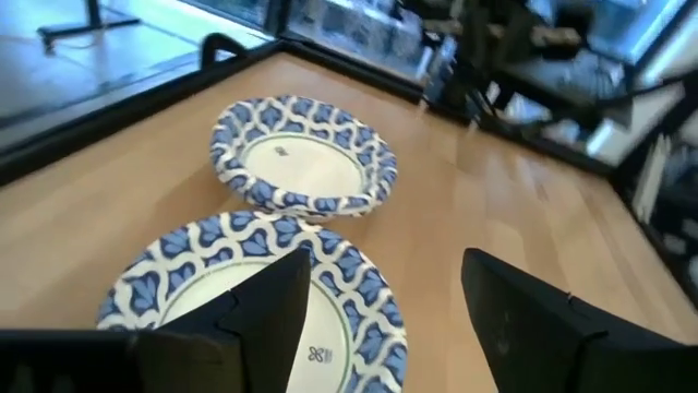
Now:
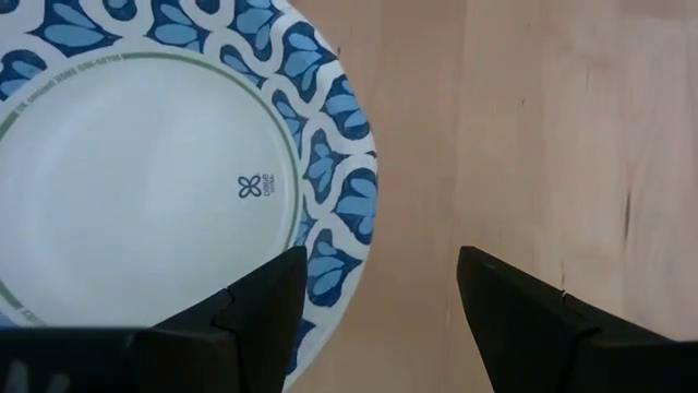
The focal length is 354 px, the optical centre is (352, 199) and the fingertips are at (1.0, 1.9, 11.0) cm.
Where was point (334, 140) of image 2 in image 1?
[384, 326]
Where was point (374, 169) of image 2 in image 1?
[406, 346]
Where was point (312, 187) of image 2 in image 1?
[362, 357]
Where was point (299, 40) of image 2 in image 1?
[371, 275]
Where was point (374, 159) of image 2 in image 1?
[405, 341]
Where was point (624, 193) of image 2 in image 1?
out of view
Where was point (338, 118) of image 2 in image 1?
[388, 315]
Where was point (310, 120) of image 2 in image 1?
[367, 317]
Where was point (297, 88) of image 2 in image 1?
[363, 299]
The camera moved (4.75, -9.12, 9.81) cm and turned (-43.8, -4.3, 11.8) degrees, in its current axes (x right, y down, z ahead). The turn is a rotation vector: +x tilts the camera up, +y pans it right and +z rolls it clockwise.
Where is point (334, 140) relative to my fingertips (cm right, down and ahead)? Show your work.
Match in image 1: (384, 326)
Lens distortion: small
Without the rotation = (384, 326) rotated by (43.8, 4.3, -11.8) degrees = (411, 29)
Shift in y = 29 - 140 = -111 px
Pixels from centre = 29 - 199 = -170 px
Depth = (focal length × move down - pixels from centre × move ahead) / shift = (354 × (-9.12) - (-170) × 9.81) / (-111) = (-3228.48 - (-1667.7)) / (-111) = -1560.78 / (-111) = 14.1 cm
Right of the camera = (x - centre x) × depth / focal length = (334 - 352) × 14.1 / 354 = -0.7 cm
Down from the camera = (y - centre y) × depth / focal length = (140 - 199) × 14.1 / 354 = -2.4 cm
Offset = (right, down, depth) - fingertips = (-0.7, -2.4, 14.1) - (1.0, 1.9, 11.0) = (-1.7, -4.3, 3.1) cm
Between the fingers? no
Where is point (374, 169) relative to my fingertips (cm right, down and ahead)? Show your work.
Match in image 1: (406, 346)
Lens distortion: small
Without the rotation = (406, 346) rotated by (43.8, 4.3, -11.8) degrees = (435, 45)
Shift in y = 45 - 169 = -124 px
Pixels from centre = 45 - 199 = -154 px
Depth = (focal length × move down - pixels from centre × move ahead) / shift = (354 × (-9.12) - (-154) × 9.81) / (-124) = (-3228.48 - (-1510.74)) / (-124) = -1717.74 / (-124) = 13.9 cm
Right of the camera = (x - centre x) × depth / focal length = (374 - 352) × 13.9 / 354 = 0.9 cm
Down from the camera = (y - centre y) × depth / focal length = (169 - 199) × 13.9 / 354 = -1.2 cm
Offset = (right, down, depth) - fingertips = (0.9, -1.2, 13.9) - (1.0, 1.9, 11.0) = (-0.1, -3.1, 2.9) cm
Between the fingers? no
